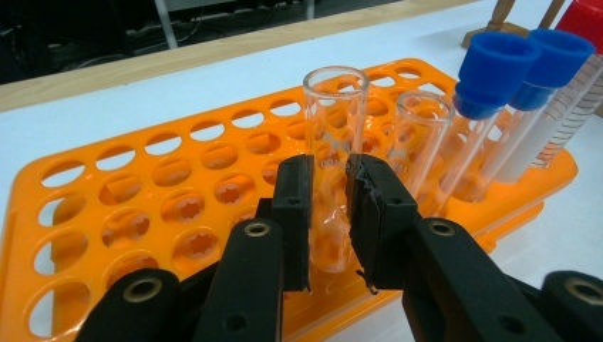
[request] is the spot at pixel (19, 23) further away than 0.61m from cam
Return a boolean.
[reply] True
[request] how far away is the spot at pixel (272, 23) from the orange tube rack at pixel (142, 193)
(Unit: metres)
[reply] 2.01m
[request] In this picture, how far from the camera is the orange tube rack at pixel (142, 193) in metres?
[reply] 0.13m
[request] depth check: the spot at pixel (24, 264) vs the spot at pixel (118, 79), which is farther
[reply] The spot at pixel (118, 79)
